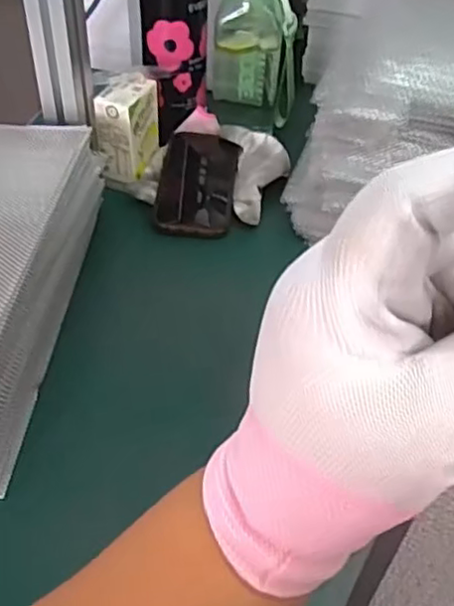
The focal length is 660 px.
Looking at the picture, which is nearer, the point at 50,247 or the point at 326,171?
the point at 50,247

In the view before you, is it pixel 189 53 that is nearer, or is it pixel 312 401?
pixel 312 401

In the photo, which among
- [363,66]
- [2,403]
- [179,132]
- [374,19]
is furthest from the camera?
[179,132]

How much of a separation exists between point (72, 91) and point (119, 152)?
85 mm

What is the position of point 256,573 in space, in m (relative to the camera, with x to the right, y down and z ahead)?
(0.009, 0.084, 0.201)

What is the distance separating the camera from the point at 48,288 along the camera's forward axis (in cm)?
55.4

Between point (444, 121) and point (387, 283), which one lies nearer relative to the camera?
point (387, 283)

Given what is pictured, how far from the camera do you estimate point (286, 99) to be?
2.664 feet

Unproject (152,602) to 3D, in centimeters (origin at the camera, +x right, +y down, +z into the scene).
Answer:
(-2.7, 10.8, 23.5)

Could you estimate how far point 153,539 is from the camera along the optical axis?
0.24 m

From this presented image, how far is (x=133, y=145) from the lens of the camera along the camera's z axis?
2.331ft

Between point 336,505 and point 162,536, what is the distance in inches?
3.39

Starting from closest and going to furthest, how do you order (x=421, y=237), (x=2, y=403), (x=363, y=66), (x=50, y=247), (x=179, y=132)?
(x=421, y=237), (x=2, y=403), (x=50, y=247), (x=363, y=66), (x=179, y=132)

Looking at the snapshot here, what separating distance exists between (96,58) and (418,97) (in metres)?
0.52

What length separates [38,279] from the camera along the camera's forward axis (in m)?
0.54

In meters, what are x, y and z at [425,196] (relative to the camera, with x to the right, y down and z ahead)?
(0.047, -0.025, 0.156)

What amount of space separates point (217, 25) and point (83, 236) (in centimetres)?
28.5

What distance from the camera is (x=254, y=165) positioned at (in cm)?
73.9

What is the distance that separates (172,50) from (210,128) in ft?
0.33

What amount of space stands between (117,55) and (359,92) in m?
0.46

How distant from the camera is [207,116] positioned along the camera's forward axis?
789 mm

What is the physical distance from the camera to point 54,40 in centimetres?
61.6

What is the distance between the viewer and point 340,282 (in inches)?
6.57
